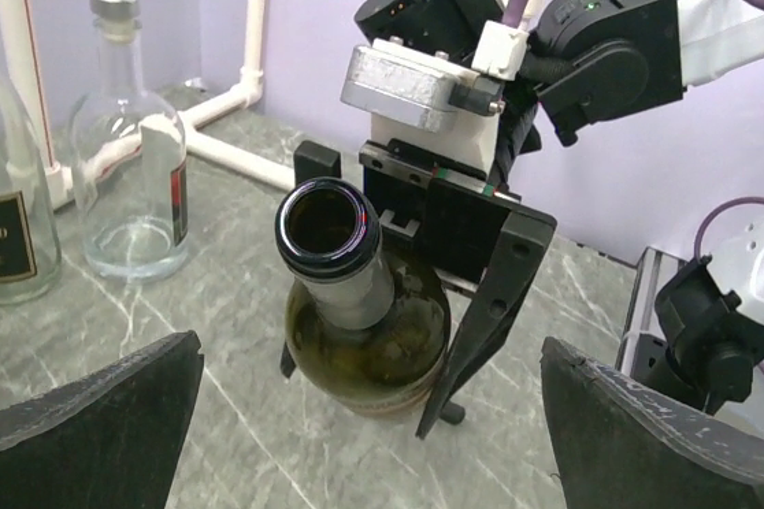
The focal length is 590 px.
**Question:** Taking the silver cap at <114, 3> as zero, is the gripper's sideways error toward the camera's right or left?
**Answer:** Right.

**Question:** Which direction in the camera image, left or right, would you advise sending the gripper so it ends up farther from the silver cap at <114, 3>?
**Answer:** Right.

